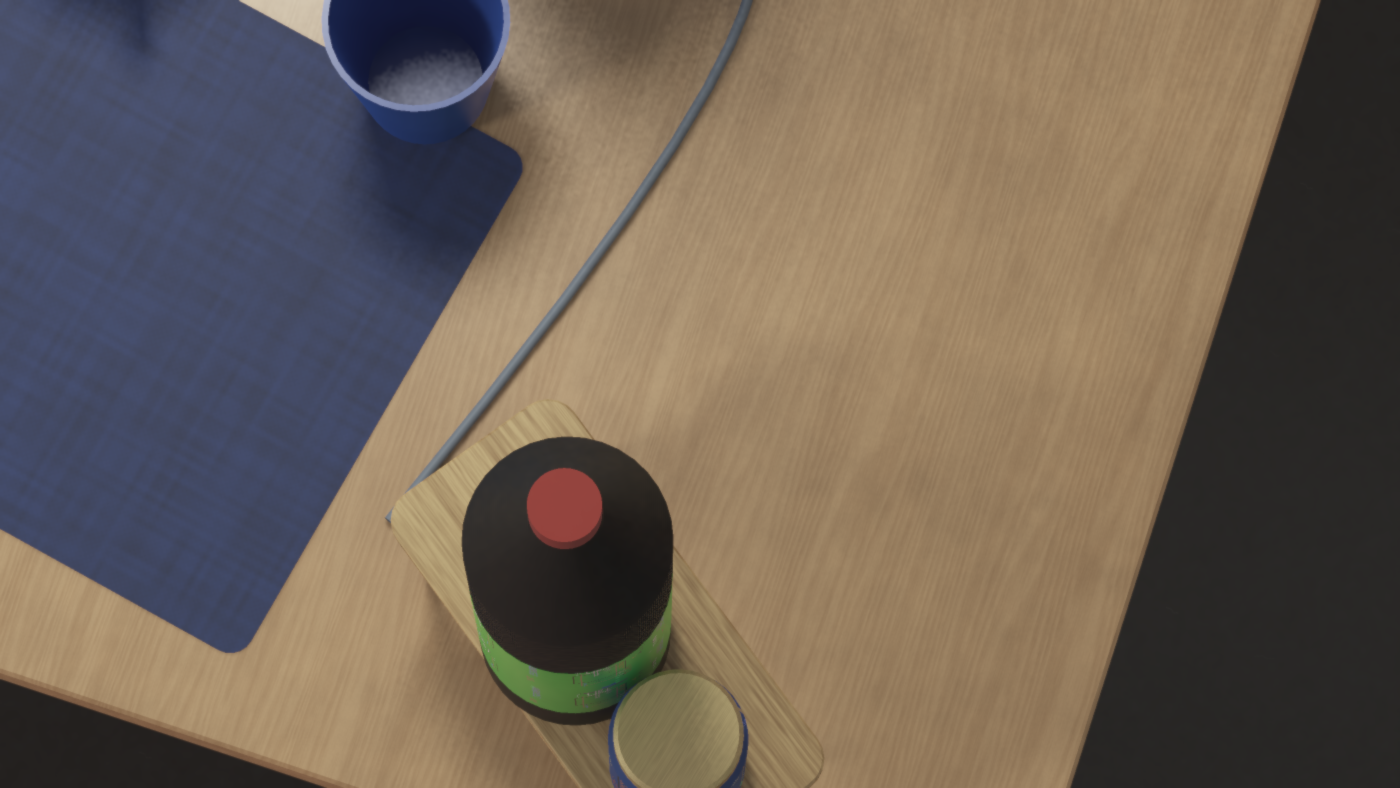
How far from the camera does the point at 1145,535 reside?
7.834 feet

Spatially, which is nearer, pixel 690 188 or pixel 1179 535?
pixel 690 188

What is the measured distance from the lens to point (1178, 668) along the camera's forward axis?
10.870 feet

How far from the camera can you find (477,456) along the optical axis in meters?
2.302

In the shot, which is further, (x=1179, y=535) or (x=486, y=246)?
(x=1179, y=535)

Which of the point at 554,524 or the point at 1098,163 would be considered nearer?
the point at 554,524

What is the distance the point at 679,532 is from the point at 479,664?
115 millimetres

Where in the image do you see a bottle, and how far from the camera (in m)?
[569, 577], 2.014 m

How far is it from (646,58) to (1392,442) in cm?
105.5

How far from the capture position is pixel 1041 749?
2.366 m

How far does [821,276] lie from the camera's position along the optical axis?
2413 mm

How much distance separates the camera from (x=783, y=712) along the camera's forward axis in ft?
7.474

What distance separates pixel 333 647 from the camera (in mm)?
2372

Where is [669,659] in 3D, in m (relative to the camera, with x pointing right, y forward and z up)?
(-0.014, 2.283, -0.122)

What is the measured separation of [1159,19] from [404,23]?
0.371 metres

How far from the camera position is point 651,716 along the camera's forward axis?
2.176 metres

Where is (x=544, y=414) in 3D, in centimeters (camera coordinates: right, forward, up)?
(-7.2, 230.6, -1.0)

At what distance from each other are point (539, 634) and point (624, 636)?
43 millimetres

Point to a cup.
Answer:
[418,60]
